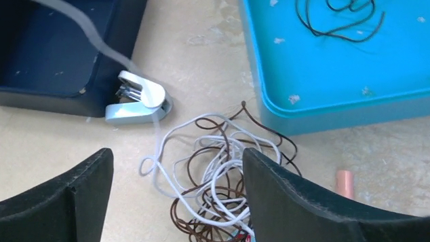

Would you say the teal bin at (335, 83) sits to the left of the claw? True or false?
false
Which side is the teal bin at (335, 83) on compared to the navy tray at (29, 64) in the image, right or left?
right
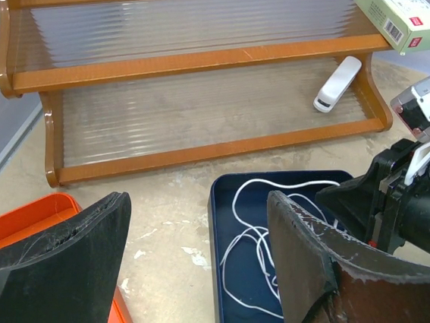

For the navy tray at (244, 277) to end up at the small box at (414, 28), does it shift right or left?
right
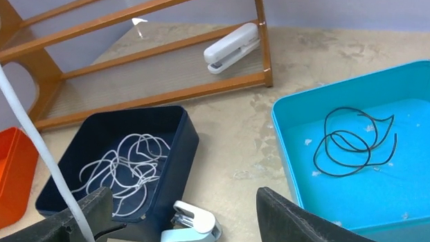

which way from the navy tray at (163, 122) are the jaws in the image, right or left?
right
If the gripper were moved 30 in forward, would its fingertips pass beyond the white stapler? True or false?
true
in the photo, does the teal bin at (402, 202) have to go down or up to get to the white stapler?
up
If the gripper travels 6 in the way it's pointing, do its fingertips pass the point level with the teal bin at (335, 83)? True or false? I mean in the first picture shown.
true
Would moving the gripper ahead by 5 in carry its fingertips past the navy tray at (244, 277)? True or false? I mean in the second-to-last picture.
true
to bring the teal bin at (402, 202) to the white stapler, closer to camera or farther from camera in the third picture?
farther
